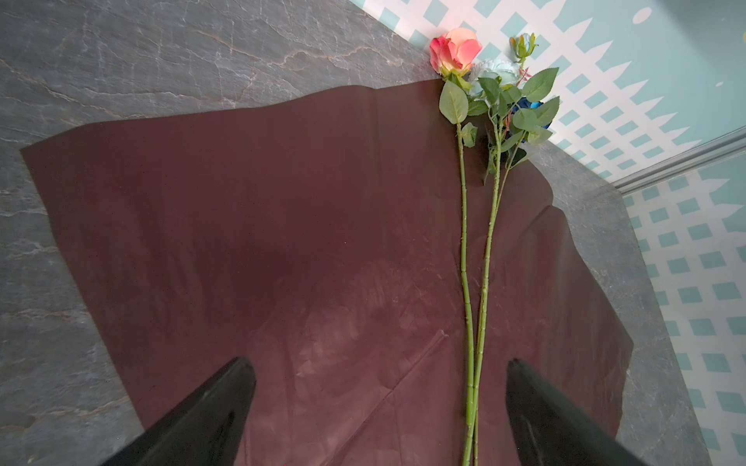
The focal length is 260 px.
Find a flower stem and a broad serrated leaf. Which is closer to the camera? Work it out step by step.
Flower stem: at (464, 279), depth ≈ 30.2 cm
Broad serrated leaf: at (454, 104), depth ≈ 38.3 cm
Depths: 30.2 < 38.3
Closer: flower stem
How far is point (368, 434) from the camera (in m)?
0.204
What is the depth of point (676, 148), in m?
0.593
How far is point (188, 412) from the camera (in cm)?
6.7
